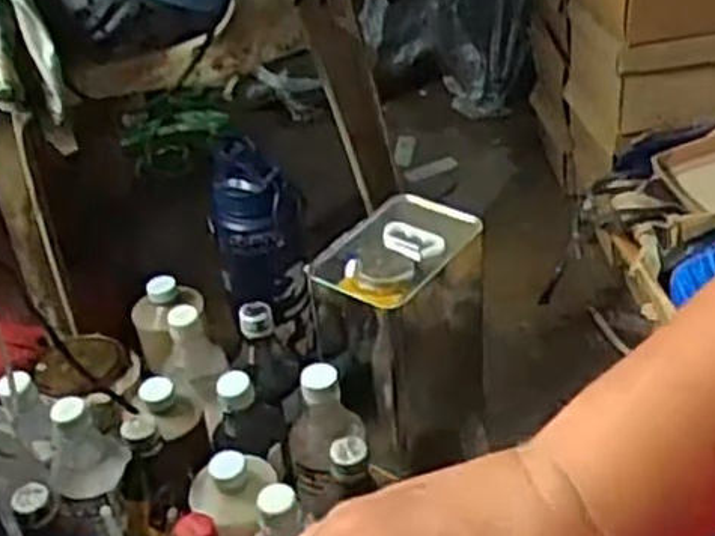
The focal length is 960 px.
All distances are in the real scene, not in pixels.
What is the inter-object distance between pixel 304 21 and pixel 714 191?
475 mm

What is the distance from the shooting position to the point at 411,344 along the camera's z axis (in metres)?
0.966

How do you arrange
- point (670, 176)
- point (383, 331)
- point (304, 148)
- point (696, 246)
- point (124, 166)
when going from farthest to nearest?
point (304, 148) > point (124, 166) > point (670, 176) > point (383, 331) > point (696, 246)

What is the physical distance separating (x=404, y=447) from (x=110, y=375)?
31.1 centimetres

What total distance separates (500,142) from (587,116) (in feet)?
1.211

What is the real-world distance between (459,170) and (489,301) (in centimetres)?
36.7

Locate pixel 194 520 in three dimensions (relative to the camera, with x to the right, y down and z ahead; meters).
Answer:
(-0.117, 0.182, 0.699)

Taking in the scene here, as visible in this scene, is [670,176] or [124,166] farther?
[124,166]

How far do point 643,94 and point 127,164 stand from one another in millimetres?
777

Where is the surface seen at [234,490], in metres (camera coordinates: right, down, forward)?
(-0.101, 0.181, 0.790)

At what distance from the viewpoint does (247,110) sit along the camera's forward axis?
5.133 ft

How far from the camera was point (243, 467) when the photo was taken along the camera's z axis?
800mm

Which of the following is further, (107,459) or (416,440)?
(416,440)

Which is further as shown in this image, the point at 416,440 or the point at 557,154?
the point at 557,154

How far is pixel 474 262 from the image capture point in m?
1.107

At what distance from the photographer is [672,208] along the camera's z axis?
39.64 inches

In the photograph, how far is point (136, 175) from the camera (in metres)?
1.452

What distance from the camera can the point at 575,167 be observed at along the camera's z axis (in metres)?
1.287

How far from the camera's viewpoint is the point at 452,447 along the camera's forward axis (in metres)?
1.039

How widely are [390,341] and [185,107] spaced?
739mm

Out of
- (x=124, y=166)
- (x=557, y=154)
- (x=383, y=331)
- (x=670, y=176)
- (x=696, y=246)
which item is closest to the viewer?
(x=696, y=246)

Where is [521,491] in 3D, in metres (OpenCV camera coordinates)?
(0.051, 0.069, 0.297)

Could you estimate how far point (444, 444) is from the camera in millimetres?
1035
